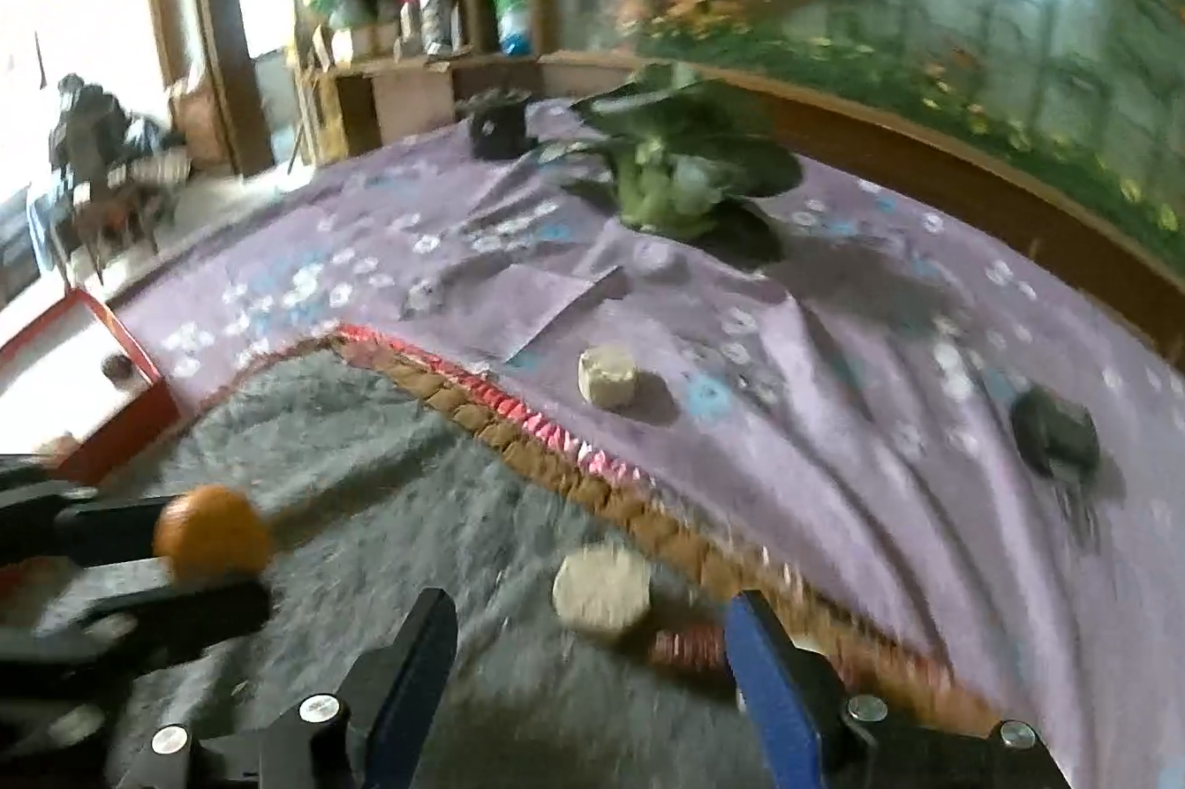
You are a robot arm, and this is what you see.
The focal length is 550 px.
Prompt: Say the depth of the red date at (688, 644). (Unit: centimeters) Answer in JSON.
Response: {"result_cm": 14.6}

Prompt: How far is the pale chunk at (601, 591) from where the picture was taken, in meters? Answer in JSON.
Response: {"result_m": 0.150}

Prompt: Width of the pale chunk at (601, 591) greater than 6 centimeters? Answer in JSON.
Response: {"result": false}

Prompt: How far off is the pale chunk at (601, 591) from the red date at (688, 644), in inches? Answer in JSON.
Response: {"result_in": 1.1}

